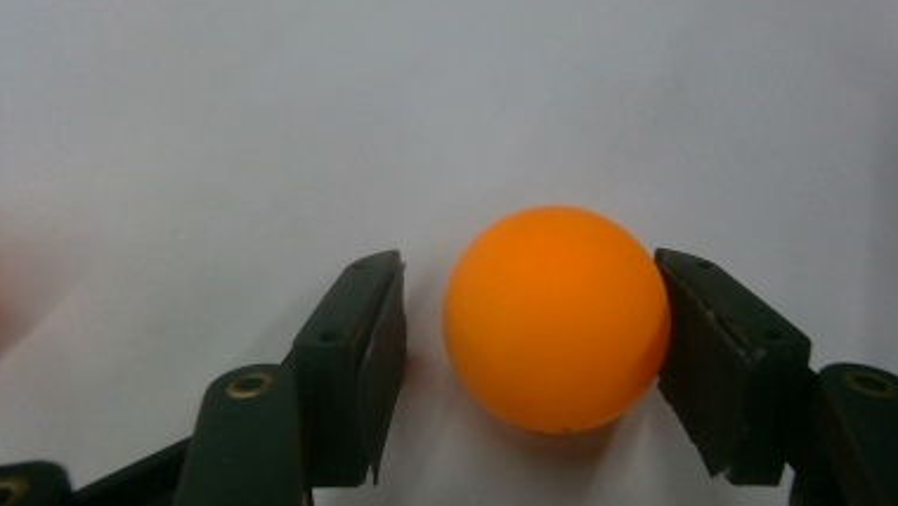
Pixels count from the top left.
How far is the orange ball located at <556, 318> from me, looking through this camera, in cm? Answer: about 6.8 cm
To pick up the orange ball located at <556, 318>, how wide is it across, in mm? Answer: about 34 mm
